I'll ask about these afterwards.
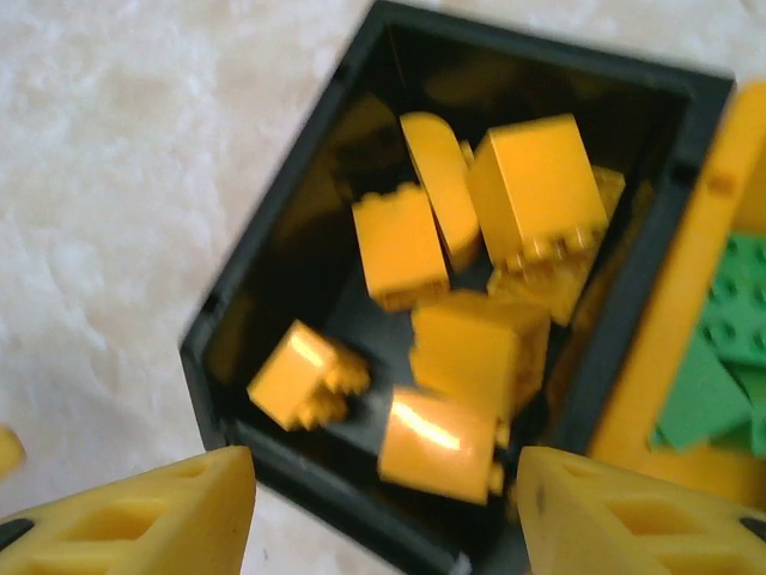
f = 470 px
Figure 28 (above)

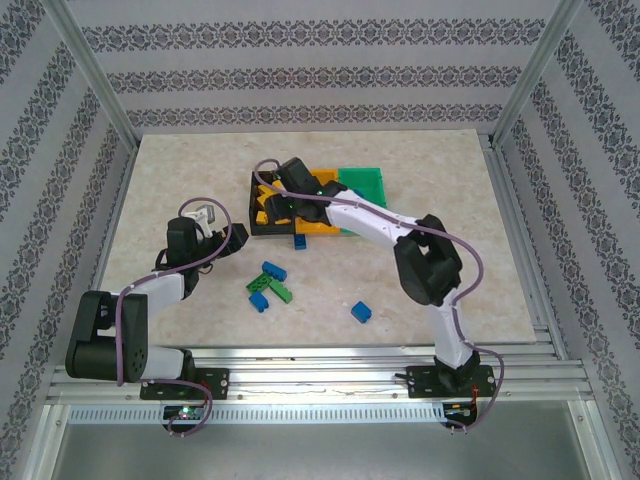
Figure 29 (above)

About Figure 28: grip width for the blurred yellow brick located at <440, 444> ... 1.5 inches
